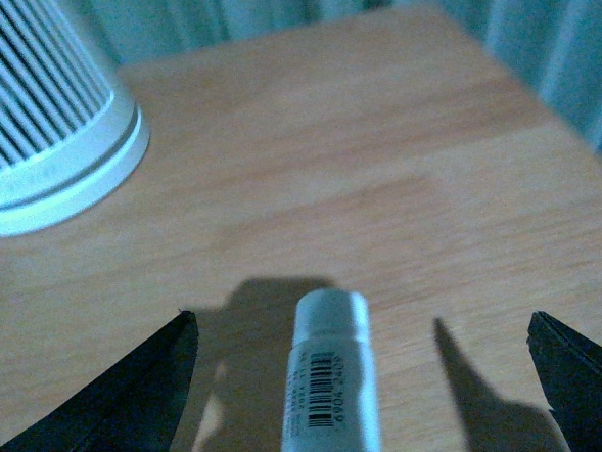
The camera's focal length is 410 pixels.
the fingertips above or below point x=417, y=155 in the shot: Below.
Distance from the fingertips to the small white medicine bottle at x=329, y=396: 2.2 centimeters.
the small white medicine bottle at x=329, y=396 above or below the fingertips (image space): Below.
